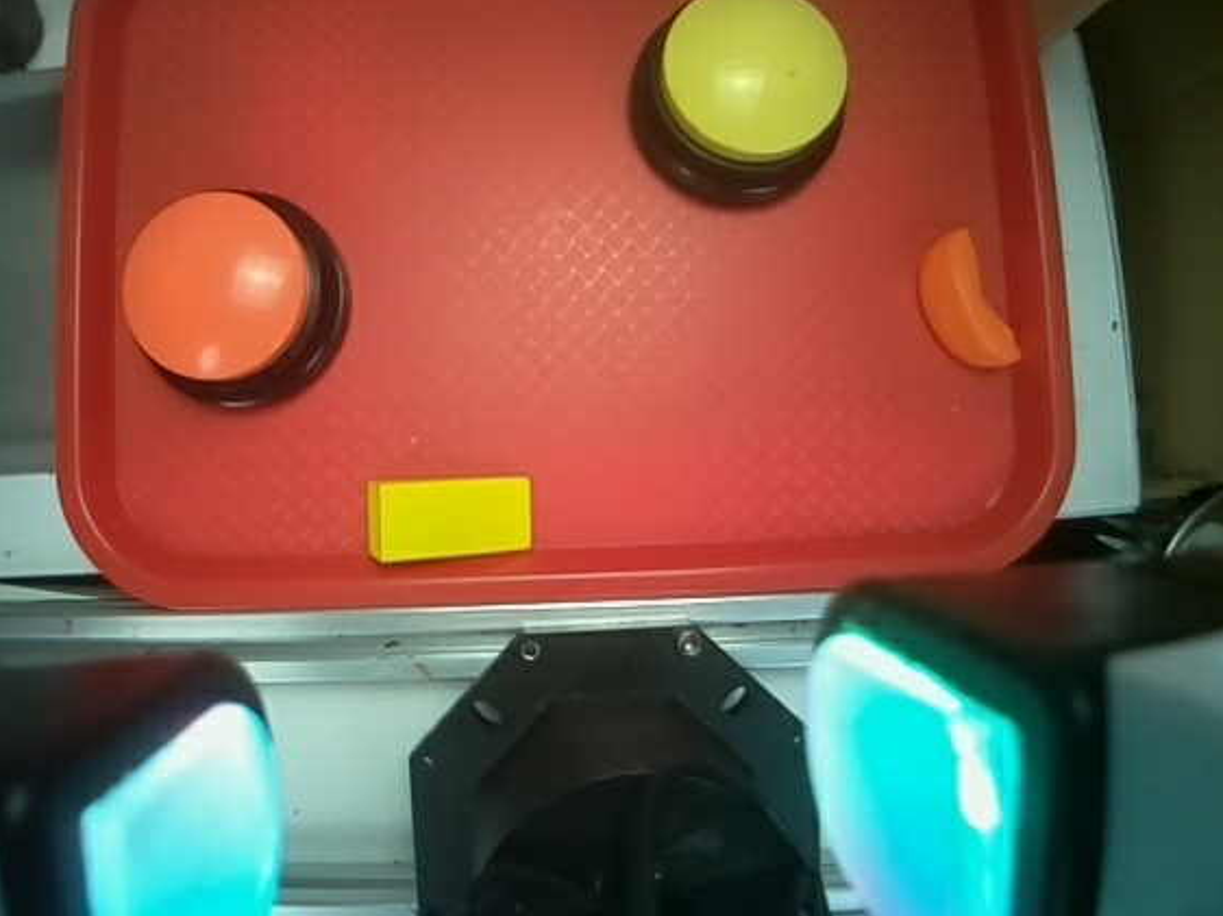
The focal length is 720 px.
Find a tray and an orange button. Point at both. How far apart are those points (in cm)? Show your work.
Tray: pixel (542, 342), depth ≈ 28.8 cm
Orange button: pixel (223, 288), depth ≈ 25.3 cm
Difference across the image ≈ 11.5 cm
Depth difference = 28.8 - 25.3 = 3.5 cm
Distance = √(difference across the image² + depth difference²) = √(11.5² + 3.5²) = 12.0 cm
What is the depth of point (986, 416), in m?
0.289
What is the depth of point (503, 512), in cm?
28.1
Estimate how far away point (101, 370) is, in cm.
28.2
